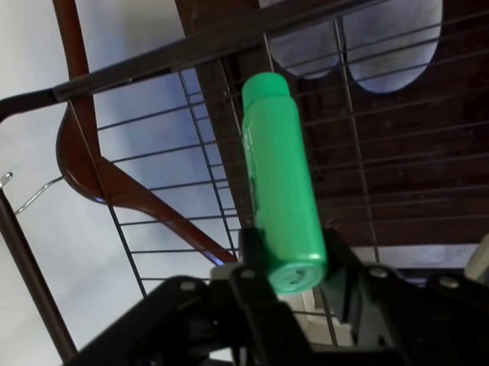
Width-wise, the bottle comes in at 0.9 in.
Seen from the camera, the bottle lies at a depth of 6.3 in.
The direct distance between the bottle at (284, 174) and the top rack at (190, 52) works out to 6.3 in.
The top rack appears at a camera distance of 11.2 in.
